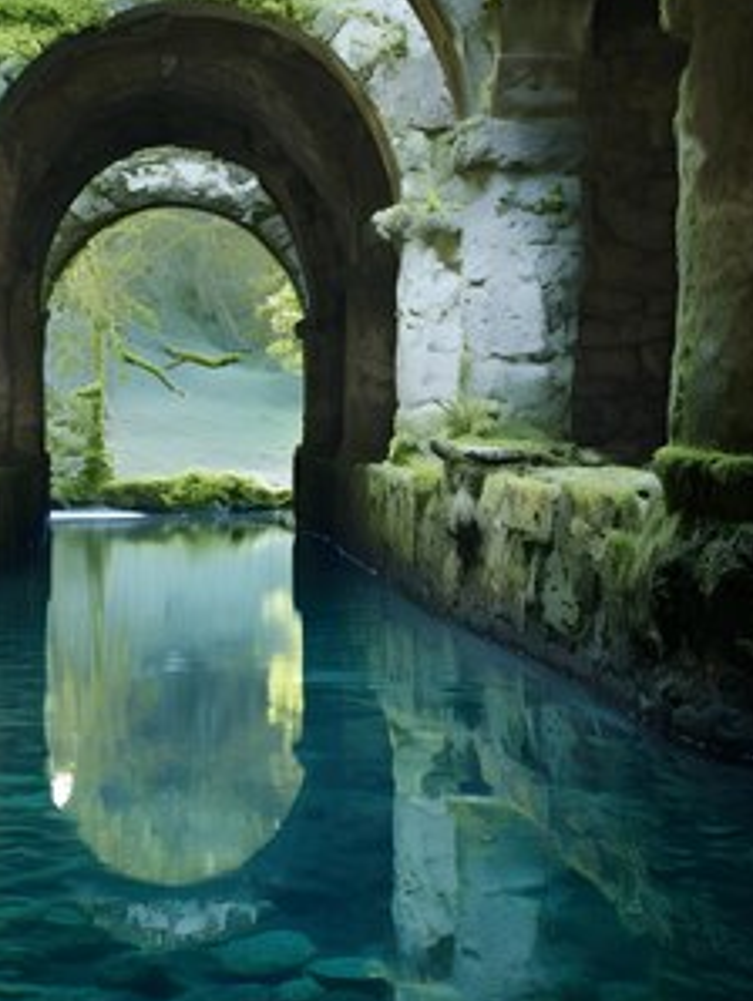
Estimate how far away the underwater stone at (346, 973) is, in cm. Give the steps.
Edge pixels: (310, 970), (390, 970)
Real size ≈ 14.9 cm
Size in pixels = 390 - 310 = 80 px
Focal length ≈ 1720 px
Depth = focal length * real size / size in pixels = 1720 * 14.9 / 80 = 320.4 cm
